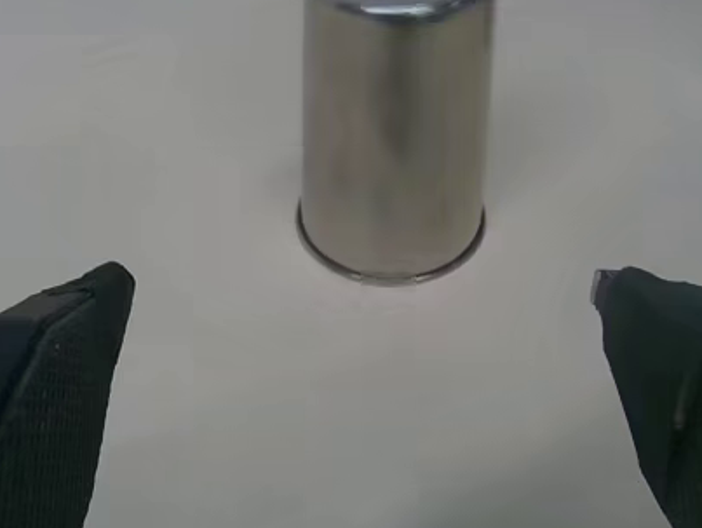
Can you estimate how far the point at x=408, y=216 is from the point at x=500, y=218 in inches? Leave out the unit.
1.6

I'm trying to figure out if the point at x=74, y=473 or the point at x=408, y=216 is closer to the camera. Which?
point at x=74, y=473

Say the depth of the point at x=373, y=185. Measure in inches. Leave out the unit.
6.8

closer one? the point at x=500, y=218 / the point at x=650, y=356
point at x=650, y=356

